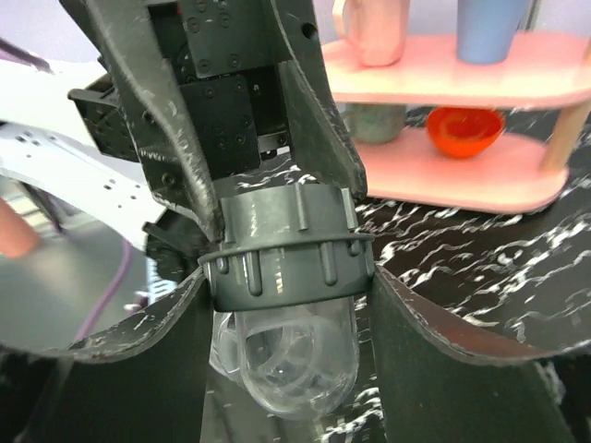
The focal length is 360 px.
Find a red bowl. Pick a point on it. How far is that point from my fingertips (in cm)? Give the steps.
Where the fingertips would meet: pixel (294, 272), depth: about 14.9 cm
Red bowl: pixel (460, 131), depth: about 58.1 cm
Ahead = object depth - fingertip depth = 58.1 - 14.9 = 43.2 cm
Right of the fingertips: about 26.2 cm
Down from the fingertips: about -17.1 cm
Straight-line distance = sqrt(ahead^2 + right^2 + down^2) = sqrt(43.2^2 + 26.2^2 + (-17.1)^2) = 53.3 cm
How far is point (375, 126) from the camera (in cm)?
61.2
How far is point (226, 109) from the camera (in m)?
0.185
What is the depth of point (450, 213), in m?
0.545
